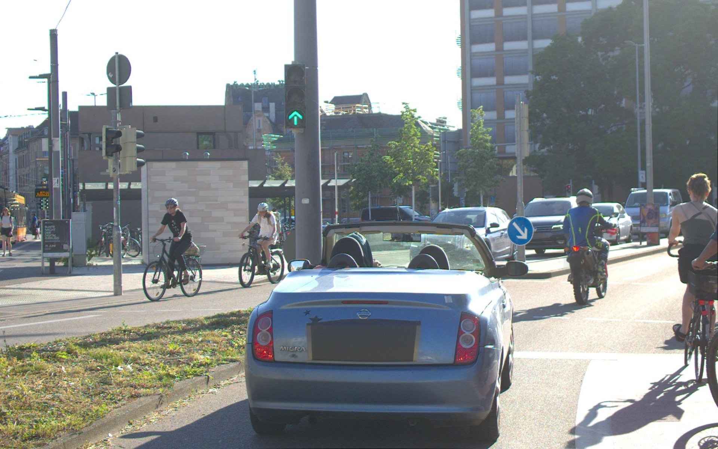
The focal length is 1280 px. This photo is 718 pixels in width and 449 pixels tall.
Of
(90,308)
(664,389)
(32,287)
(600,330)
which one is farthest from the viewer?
(32,287)

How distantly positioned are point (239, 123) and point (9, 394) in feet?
209

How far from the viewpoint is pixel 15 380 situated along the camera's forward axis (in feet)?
33.1

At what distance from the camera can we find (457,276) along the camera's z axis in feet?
29.6

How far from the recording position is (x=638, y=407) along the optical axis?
9840mm

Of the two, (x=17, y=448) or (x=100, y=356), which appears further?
(x=100, y=356)

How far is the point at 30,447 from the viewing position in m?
7.54

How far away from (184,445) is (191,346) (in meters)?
4.44

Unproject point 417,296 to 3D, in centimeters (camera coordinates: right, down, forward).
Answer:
(37, 46, 783)

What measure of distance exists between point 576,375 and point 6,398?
515 cm

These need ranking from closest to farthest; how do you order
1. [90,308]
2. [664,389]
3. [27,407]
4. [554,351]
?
[27,407] → [664,389] → [554,351] → [90,308]

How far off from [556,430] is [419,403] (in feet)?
5.35

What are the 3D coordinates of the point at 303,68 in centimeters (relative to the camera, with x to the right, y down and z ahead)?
(-66, -186, 1588)

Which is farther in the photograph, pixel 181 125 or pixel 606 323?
pixel 181 125

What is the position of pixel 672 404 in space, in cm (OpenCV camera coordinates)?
(247, 143, 1002)

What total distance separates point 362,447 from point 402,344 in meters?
0.77

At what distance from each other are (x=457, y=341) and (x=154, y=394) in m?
2.93

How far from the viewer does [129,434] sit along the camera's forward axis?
28.0ft

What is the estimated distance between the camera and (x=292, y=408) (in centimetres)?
771

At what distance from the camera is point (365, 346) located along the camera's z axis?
7742 mm

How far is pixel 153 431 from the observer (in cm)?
869

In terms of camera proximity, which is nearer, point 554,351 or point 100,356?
point 100,356

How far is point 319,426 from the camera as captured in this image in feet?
25.4
